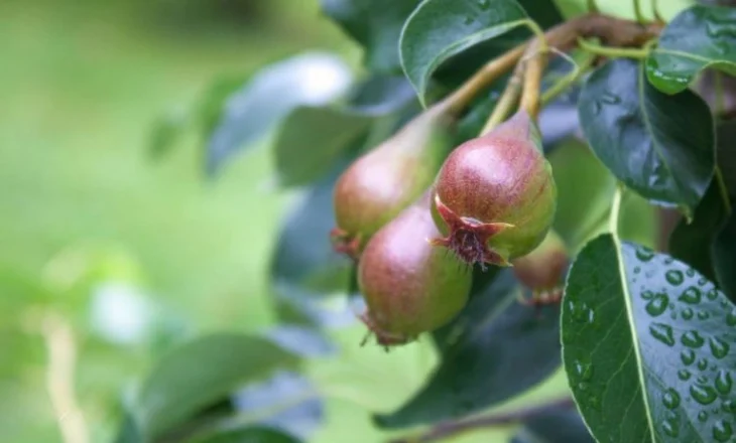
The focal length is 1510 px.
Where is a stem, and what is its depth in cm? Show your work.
Position in the image: (505, 100)
Edge pixels: (487, 133), (523, 63)
Apparent size = √((523 − 487)² + (133 − 63)²) = 79 px
Physical size ≈ 1.8 cm
Distance from the camera = focal length × physical size / apparent size = 1510 × 1.8 / 79 = 34.4 cm
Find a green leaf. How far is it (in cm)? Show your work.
Position in the image: (485, 354)
Edge pixels: (386, 427), (554, 306)
Apparent size = √((554 − 386)² + (427 − 306)²) = 207 px
Physical size ≈ 5.8 cm
Distance from the camera = focal length × physical size / apparent size = 1510 × 5.8 / 207 = 42.3 cm
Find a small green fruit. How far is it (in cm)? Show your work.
Position in the image: (410, 279)
Edge pixels: (402, 343), (424, 194)
Apparent size = √((424 − 402)² + (343 − 194)²) = 151 px
Physical size ≈ 3.3 cm
Distance from the camera = focal length × physical size / apparent size = 1510 × 3.3 / 151 = 33.0 cm
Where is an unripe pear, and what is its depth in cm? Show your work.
Position in the image: (495, 195)
Edge pixels: (469, 262), (527, 115)
Apparent size = √((527 − 469)² + (262 − 115)²) = 158 px
Physical size ≈ 3.3 cm
Distance from the camera = focal length × physical size / apparent size = 1510 × 3.3 / 158 = 31.5 cm
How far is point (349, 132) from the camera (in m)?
0.50
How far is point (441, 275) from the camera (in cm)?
33.3
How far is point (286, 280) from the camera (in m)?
0.57
